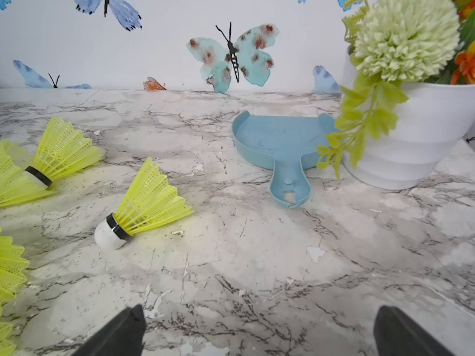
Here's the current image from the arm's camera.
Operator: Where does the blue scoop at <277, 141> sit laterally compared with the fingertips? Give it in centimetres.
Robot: right by 3.1
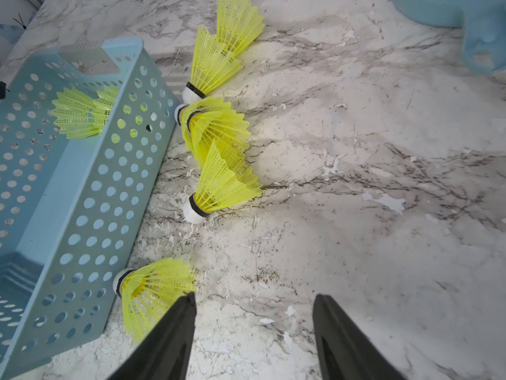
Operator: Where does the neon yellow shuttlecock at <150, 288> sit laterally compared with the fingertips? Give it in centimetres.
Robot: left by 8.9
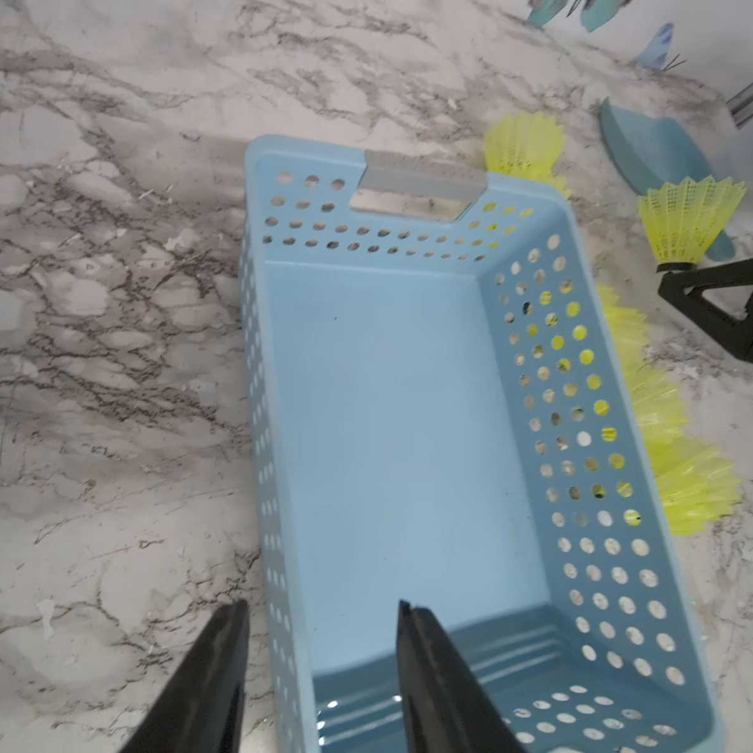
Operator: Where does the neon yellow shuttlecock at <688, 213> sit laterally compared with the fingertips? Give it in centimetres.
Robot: right by 26.8
